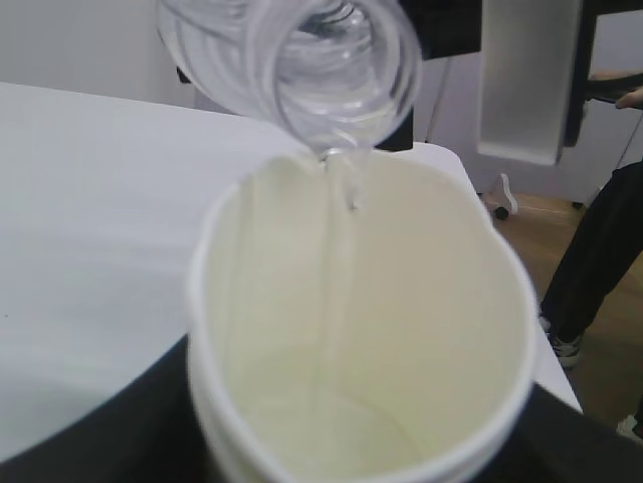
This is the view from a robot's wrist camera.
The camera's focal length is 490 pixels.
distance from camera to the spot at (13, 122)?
about 40 cm
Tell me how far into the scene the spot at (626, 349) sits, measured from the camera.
about 125 cm
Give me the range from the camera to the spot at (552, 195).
about 176 cm
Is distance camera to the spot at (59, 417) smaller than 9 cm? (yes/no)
no
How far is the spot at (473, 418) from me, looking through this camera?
about 9 cm
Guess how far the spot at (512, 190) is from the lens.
about 173 cm
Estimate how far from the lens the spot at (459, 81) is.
about 143 cm
